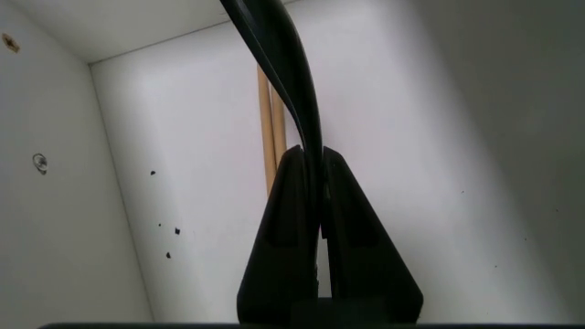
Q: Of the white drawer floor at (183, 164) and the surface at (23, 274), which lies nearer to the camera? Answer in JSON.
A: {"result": "surface at (23, 274)"}
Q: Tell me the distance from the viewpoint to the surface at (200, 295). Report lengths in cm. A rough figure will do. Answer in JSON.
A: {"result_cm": 18}
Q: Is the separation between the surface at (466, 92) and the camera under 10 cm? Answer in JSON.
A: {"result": false}
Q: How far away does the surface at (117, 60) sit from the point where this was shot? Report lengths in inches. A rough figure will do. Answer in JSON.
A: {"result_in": 8}
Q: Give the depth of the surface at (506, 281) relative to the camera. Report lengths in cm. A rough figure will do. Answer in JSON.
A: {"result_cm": 18}
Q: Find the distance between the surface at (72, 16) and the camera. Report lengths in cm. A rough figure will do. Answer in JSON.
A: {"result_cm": 16}
